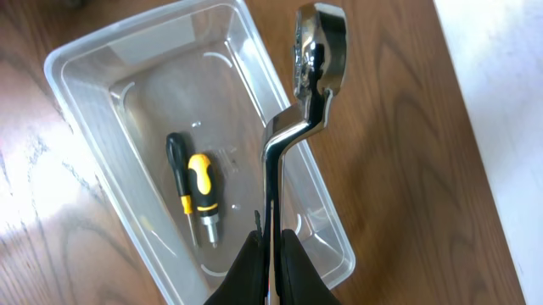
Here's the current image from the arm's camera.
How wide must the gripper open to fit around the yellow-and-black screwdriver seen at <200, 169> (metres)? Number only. 0.026
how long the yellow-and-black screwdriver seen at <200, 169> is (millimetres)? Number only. 125
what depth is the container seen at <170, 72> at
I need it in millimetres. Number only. 341
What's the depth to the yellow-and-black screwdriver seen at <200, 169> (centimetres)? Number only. 33.7
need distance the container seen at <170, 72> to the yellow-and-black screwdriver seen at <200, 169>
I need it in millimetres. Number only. 127
